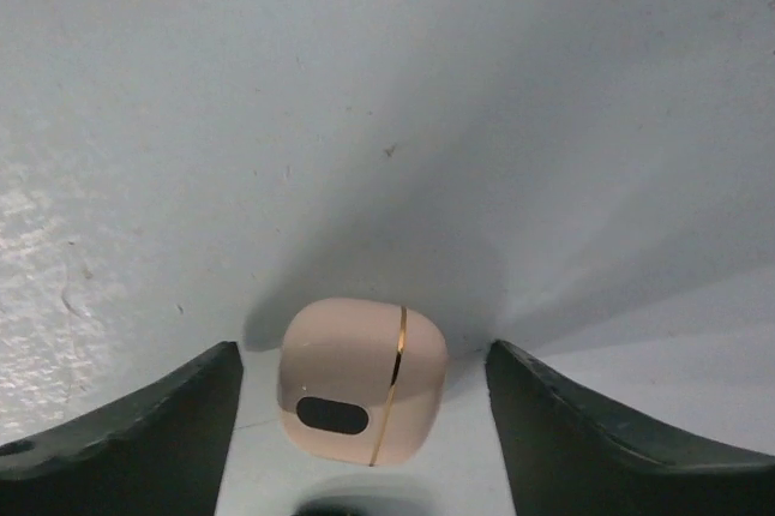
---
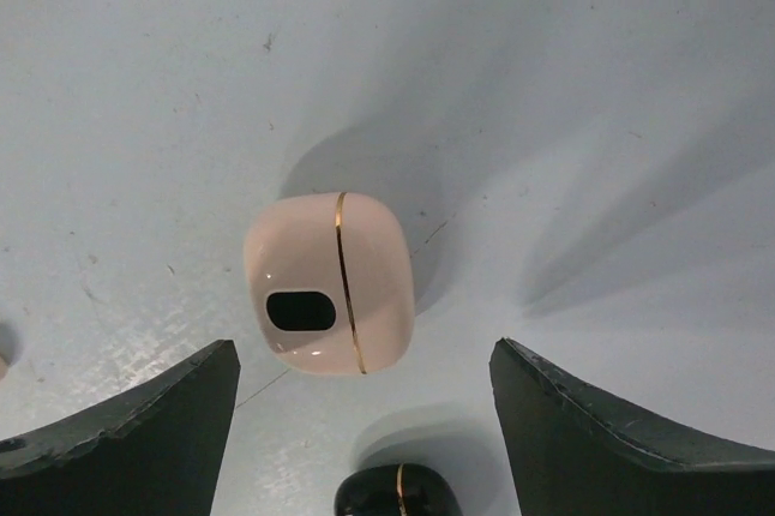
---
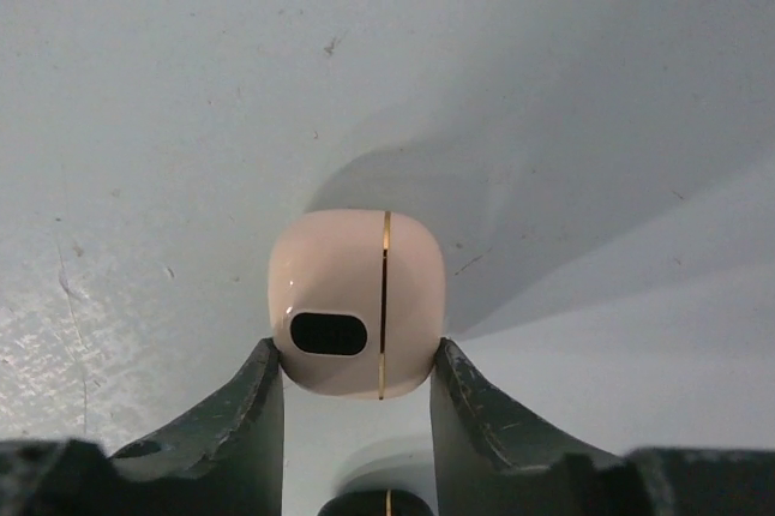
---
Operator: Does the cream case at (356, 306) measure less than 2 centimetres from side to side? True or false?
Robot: False
